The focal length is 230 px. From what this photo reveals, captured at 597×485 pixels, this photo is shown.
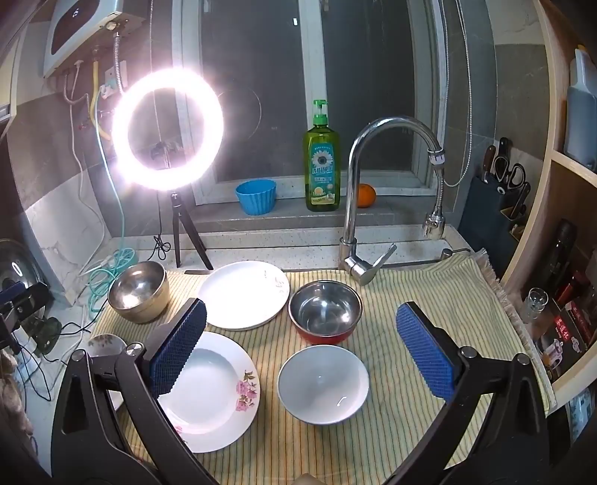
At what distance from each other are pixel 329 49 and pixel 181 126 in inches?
18.85

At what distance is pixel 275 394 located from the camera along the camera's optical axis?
266 mm

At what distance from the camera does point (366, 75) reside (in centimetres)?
52.6

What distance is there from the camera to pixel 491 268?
0.377 meters

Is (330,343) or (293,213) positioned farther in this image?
(293,213)

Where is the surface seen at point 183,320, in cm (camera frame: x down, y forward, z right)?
(3.7, 8.6, -5.1)

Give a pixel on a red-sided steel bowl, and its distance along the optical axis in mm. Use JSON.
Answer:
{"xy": [325, 312], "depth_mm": 368}

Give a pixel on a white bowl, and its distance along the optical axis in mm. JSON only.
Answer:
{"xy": [323, 384], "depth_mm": 258}

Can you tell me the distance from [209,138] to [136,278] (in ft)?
1.114

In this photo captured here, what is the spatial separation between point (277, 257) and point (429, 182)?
54.6 centimetres

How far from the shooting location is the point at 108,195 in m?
0.556

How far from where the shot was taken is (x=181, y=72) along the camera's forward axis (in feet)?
1.032

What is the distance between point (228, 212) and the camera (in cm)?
64.0

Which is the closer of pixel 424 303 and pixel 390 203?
pixel 424 303

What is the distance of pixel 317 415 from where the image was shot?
8.22 inches

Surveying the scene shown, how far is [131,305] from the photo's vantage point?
37.2 cm

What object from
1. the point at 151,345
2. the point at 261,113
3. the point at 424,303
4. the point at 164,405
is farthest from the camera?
the point at 261,113

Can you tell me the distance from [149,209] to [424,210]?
0.812 m

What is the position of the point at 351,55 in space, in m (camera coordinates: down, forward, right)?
(-0.507, 0.491, 0.148)
